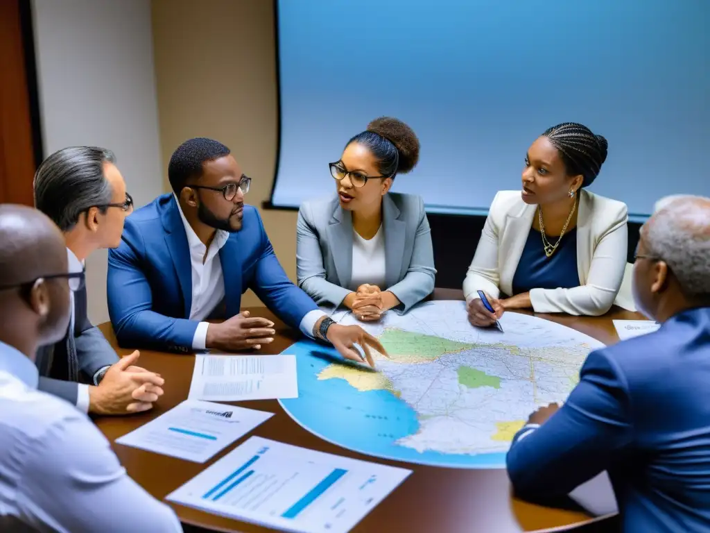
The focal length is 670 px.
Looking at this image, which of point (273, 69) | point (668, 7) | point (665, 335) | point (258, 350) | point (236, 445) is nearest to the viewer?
point (665, 335)

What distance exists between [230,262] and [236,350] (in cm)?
47

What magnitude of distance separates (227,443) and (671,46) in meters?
3.23

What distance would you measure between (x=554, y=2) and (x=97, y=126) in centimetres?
272

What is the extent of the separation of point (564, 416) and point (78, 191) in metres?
1.40

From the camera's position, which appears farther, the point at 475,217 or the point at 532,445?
the point at 475,217

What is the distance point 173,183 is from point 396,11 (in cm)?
216

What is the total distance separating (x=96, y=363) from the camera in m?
1.89

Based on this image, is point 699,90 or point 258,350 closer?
point 258,350

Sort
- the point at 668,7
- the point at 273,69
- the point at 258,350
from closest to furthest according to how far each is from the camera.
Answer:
1. the point at 258,350
2. the point at 668,7
3. the point at 273,69

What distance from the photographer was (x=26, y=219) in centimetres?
112

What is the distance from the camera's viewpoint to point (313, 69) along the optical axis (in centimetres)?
417

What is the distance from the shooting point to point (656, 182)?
3.70 metres

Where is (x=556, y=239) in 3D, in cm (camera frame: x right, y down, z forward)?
(85, -12, 283)

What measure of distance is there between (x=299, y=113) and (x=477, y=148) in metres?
1.15

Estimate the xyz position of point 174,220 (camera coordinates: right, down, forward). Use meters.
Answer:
(-0.63, -0.16, 2.34)

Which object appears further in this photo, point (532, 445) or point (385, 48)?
point (385, 48)

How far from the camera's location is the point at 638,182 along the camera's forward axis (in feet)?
12.2

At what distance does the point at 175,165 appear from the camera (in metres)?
2.38

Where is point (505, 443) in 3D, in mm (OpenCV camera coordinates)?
(348, 409, 1546)

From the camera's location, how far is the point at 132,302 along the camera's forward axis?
7.17 ft

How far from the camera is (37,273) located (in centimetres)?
110

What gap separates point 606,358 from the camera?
1221 millimetres
